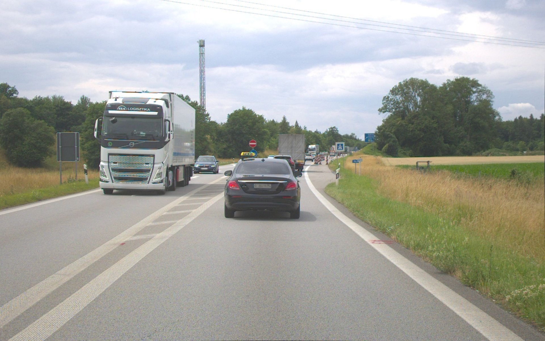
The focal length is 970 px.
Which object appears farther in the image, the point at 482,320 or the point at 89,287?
the point at 89,287

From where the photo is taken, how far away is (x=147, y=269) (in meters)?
12.7

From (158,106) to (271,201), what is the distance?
16.7 m

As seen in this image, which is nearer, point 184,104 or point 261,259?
point 261,259

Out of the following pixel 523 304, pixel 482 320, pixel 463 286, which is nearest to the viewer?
pixel 482 320

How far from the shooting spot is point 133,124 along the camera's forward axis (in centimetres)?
3878

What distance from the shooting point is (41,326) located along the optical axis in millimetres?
8480

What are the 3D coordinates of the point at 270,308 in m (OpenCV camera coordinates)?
(0.00, 1.36, 9.44)

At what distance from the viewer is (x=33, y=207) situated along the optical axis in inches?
1017

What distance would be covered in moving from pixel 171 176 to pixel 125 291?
27.0 meters

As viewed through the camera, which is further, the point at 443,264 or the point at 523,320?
the point at 443,264

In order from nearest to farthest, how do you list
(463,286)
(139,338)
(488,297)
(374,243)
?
(139,338)
(488,297)
(463,286)
(374,243)

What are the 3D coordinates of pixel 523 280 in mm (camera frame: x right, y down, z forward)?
(2739, 1219, 10517)

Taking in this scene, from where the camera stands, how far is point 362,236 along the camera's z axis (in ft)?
58.9

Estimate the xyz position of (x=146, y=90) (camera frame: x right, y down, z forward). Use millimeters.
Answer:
(-5156, -3160, 40251)

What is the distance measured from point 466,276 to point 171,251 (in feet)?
16.3

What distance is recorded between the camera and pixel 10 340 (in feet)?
25.9

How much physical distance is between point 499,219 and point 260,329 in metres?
13.7

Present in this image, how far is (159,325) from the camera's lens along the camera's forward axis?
27.7 ft

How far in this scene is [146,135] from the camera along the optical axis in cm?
3733

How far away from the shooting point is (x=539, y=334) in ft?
27.5

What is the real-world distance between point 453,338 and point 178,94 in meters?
32.1

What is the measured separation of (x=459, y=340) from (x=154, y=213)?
16879 millimetres
